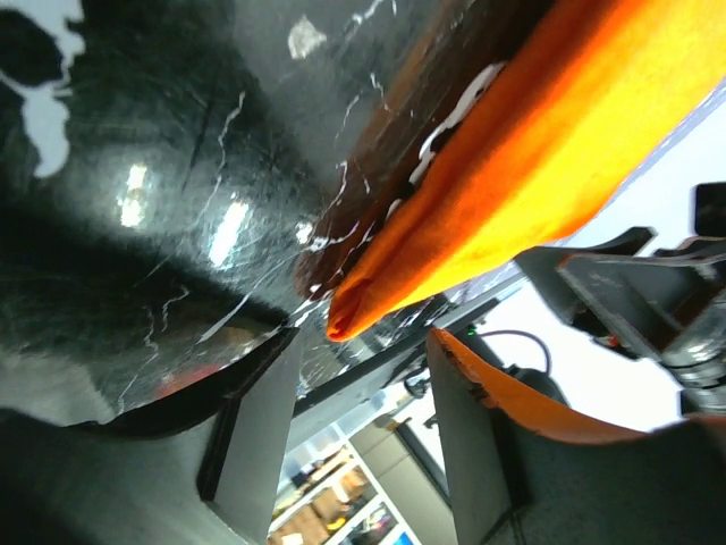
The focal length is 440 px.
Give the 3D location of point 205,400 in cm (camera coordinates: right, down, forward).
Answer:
(-3.0, 2.3, 8.3)

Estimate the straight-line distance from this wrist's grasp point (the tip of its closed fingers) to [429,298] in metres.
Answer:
0.132

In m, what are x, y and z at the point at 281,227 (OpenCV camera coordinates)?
(-0.017, -0.010, 0.093)

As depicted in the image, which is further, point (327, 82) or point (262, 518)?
point (262, 518)

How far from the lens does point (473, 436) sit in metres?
0.086

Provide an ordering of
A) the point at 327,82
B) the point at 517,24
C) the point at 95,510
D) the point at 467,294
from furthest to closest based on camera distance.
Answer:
the point at 467,294 → the point at 517,24 → the point at 327,82 → the point at 95,510

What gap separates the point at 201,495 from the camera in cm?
6.8

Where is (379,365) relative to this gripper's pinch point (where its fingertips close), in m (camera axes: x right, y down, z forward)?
(0.014, 0.053, 0.216)

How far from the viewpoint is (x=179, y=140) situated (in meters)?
0.058

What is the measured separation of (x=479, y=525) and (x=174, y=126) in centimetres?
8.4

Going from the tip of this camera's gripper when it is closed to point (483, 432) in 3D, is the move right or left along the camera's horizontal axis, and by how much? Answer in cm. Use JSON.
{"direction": "right", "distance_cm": 2.3}

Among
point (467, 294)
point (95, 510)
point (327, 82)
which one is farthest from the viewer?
point (467, 294)

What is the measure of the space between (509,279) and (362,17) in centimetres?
48.8

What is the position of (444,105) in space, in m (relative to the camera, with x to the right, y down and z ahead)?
(0.017, -0.037, 0.096)

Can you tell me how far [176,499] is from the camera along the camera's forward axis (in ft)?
0.200

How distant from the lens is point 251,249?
92 millimetres

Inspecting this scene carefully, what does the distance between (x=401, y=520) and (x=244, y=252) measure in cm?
450.9

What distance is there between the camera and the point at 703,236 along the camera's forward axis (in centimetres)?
32.6

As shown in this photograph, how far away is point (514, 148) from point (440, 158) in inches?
0.79

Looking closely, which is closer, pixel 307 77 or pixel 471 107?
pixel 307 77

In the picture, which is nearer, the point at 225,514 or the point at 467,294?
the point at 225,514

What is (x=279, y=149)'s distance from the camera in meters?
0.073

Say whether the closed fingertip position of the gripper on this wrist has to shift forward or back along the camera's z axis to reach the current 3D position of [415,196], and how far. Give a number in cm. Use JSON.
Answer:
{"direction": "back", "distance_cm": 3.1}

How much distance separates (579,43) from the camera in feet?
0.276

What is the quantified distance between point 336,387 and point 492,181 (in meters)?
0.250

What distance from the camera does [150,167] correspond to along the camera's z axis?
5.9 centimetres

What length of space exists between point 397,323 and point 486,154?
17.9 centimetres
